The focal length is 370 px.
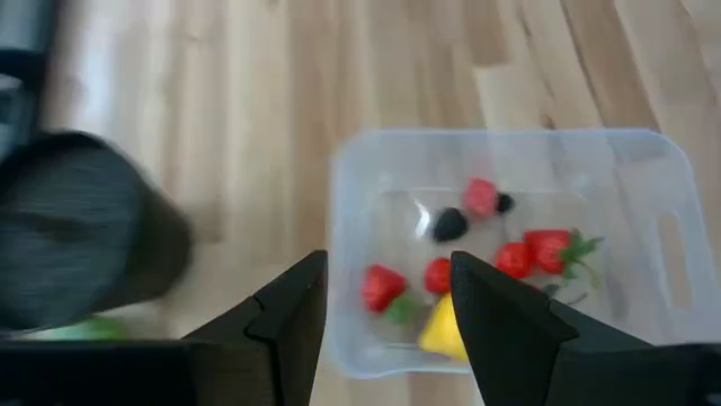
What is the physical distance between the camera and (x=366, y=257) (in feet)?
0.893

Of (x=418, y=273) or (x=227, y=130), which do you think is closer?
(x=418, y=273)

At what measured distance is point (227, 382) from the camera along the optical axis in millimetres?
42

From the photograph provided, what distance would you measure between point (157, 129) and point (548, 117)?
331 mm

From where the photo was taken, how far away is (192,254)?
28.6 centimetres

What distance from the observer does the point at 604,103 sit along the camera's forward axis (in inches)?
11.25

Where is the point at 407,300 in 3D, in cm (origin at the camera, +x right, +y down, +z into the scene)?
(3.1, 6.6, 25.8)

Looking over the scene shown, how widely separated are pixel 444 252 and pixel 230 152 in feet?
0.633

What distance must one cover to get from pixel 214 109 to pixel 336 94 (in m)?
0.109

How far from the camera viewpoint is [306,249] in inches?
10.96

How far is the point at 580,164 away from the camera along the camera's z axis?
275 millimetres

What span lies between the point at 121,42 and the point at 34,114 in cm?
10.3

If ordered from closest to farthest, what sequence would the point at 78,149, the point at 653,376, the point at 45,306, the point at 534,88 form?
the point at 653,376 < the point at 45,306 < the point at 78,149 < the point at 534,88

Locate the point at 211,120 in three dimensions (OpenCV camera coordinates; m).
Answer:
(-0.133, -0.076, 0.319)

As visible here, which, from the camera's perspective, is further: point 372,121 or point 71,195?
point 372,121

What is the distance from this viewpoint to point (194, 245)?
0.944 feet

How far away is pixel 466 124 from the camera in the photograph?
0.961ft
